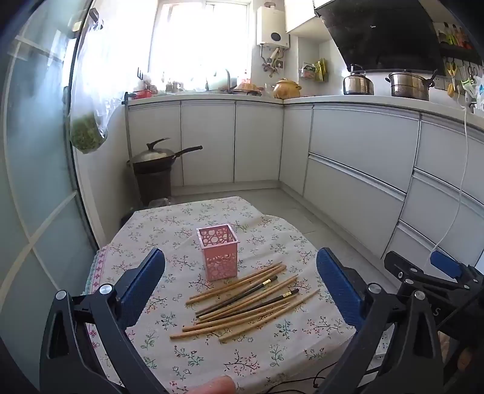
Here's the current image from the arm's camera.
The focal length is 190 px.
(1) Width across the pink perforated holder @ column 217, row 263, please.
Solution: 6.8 cm
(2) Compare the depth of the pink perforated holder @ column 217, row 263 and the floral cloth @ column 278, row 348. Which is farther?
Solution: The pink perforated holder
